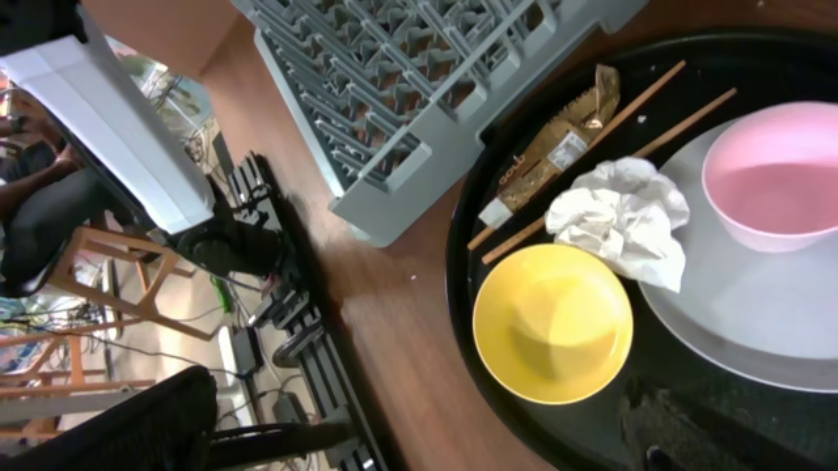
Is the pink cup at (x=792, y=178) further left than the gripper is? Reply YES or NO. NO.
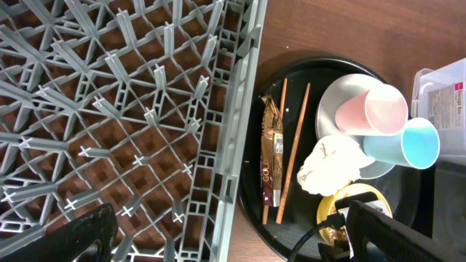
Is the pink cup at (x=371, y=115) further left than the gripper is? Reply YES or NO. NO.
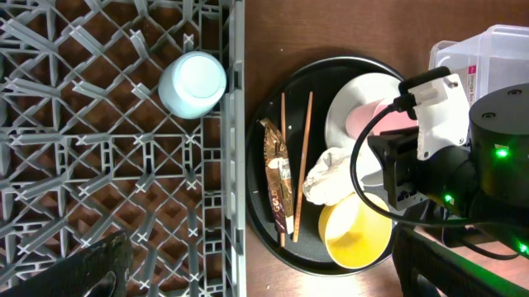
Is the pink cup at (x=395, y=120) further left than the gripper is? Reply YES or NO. NO.
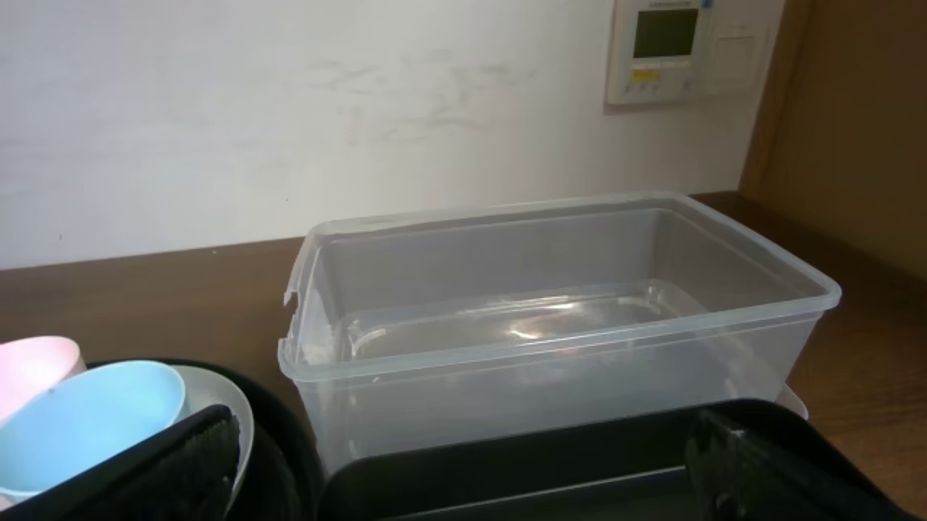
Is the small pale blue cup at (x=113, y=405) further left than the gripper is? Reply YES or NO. YES.
